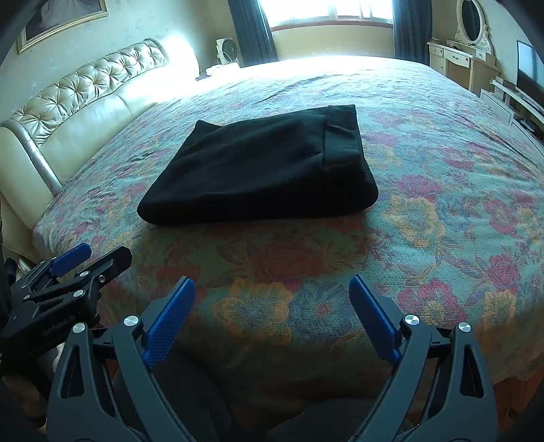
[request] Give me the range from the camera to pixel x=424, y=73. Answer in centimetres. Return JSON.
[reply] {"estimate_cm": 72.7}
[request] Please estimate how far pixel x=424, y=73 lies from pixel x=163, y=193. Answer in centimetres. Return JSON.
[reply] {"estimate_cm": 135.9}
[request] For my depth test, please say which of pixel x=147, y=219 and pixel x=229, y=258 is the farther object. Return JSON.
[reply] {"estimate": "pixel x=147, y=219"}
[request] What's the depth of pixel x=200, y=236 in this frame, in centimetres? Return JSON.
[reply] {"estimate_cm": 25.6}
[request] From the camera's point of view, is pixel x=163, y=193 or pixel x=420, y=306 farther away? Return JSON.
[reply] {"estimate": "pixel x=163, y=193"}
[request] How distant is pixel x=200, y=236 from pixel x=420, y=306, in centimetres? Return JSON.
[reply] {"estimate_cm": 26.0}
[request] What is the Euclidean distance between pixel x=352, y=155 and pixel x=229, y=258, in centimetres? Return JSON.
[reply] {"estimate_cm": 18.1}
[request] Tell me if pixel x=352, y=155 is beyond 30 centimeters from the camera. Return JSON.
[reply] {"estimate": false}
